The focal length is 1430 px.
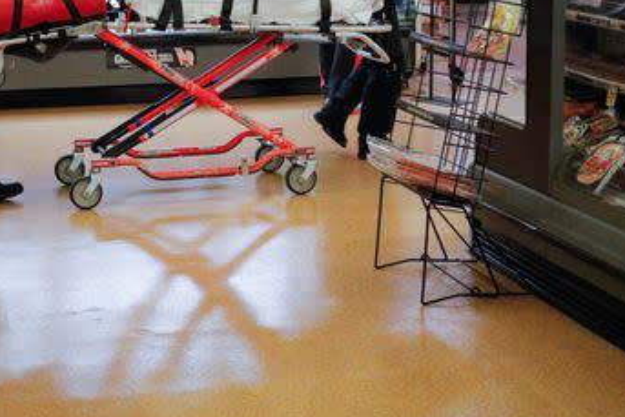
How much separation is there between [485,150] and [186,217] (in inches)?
71.3

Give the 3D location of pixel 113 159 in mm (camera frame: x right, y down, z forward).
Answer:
(-981, -243, 7004)

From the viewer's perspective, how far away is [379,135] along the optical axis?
26.4 feet

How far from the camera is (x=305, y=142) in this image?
8.61 metres

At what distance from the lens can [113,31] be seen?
6.97m

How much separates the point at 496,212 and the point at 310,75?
508 centimetres

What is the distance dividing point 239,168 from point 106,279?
1.70m

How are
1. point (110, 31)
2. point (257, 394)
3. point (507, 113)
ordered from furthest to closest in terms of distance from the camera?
point (110, 31) → point (507, 113) → point (257, 394)

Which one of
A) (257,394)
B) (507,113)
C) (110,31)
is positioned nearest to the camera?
(257,394)

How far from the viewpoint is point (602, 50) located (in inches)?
217

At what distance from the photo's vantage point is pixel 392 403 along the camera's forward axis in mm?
4395

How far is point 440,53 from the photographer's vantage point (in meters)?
5.59

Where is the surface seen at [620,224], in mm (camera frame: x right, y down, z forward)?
(1011, 53, 4804)

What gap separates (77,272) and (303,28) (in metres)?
1.73

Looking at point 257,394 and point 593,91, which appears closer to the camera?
point 257,394

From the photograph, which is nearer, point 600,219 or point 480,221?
point 600,219

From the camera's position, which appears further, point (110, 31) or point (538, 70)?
point (110, 31)

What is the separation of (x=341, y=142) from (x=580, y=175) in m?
3.24

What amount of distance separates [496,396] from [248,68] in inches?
117

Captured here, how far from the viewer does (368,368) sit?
4.70m

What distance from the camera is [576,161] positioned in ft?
17.3

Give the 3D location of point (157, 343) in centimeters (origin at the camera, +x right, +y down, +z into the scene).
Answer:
(-53, 46, 490)

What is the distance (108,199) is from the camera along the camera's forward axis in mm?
7128
